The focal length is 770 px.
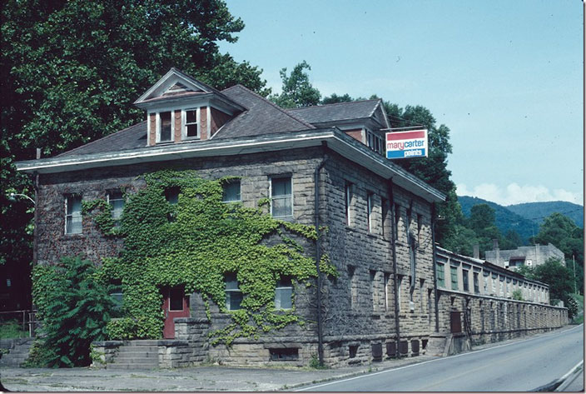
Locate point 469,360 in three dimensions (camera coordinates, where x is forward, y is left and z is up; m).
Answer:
(29.48, -6.74, -6.22)

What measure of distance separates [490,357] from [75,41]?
2699 centimetres

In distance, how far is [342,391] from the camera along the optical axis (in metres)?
18.0

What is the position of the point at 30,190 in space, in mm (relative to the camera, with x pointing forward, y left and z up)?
(38906, 13203, 335)

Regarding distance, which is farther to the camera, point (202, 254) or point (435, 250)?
point (435, 250)

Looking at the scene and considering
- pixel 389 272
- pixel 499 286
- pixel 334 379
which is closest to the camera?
pixel 334 379

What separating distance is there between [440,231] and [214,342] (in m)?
49.9

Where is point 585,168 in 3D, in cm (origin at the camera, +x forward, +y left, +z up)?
(1279, -484, 47)

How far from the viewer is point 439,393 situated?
16.5 m

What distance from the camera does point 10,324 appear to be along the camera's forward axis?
35.6m

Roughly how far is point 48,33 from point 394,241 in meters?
21.5

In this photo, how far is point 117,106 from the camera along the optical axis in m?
42.8

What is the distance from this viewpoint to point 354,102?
3662 centimetres

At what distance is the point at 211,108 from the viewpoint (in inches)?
1200

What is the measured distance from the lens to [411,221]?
1523 inches

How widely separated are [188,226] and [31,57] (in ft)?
55.1

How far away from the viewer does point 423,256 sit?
40.0 meters

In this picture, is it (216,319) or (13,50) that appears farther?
(13,50)

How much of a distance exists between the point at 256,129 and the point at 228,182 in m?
2.31

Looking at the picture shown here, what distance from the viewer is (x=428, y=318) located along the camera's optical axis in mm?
39438

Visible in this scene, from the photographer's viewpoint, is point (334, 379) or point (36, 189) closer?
point (334, 379)

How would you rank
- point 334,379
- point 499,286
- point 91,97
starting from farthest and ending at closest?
1. point 499,286
2. point 91,97
3. point 334,379

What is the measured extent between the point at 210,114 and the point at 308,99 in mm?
33219
